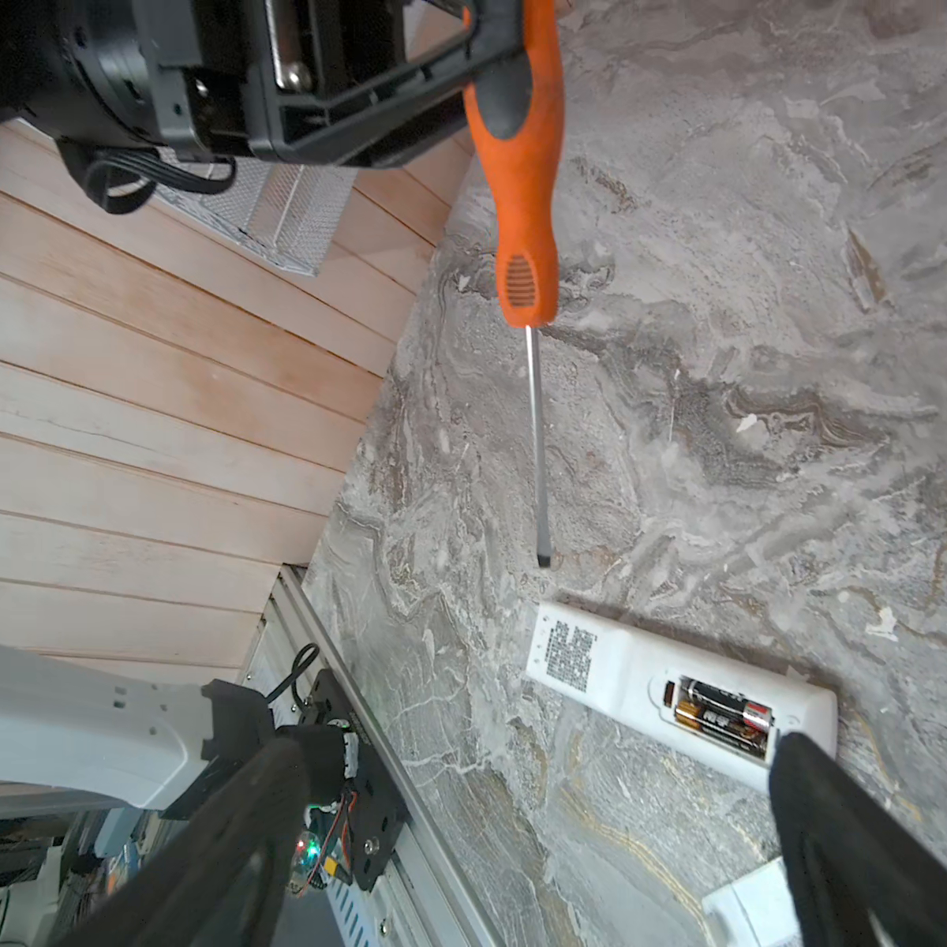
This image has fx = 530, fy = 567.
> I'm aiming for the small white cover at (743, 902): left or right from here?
right
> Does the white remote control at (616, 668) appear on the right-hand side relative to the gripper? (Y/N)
Y
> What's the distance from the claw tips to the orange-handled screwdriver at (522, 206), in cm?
about 15.0 centimetres
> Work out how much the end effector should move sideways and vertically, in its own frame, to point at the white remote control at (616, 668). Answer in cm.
right by 5.0 centimetres, down by 14.4 centimetres
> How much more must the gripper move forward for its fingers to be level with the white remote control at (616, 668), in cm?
about 15.7 centimetres
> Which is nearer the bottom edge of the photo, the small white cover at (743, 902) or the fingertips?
the small white cover at (743, 902)
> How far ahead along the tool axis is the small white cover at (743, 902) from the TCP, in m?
about 0.069 metres
